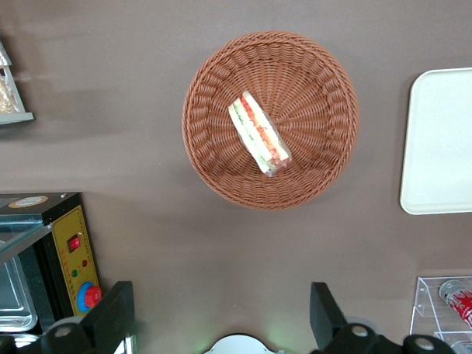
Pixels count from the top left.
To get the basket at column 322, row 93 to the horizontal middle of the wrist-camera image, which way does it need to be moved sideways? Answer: Left.
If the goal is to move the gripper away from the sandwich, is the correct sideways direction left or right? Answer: Left.
